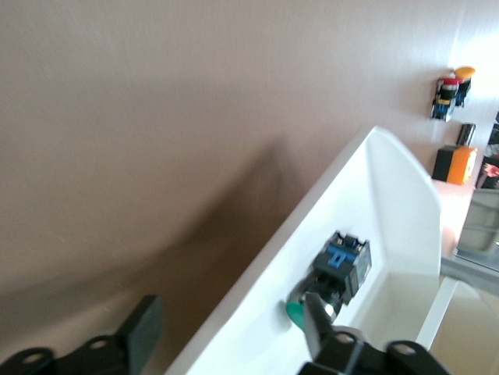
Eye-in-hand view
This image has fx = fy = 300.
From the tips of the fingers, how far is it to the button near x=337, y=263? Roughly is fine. My estimate: 4 inches.
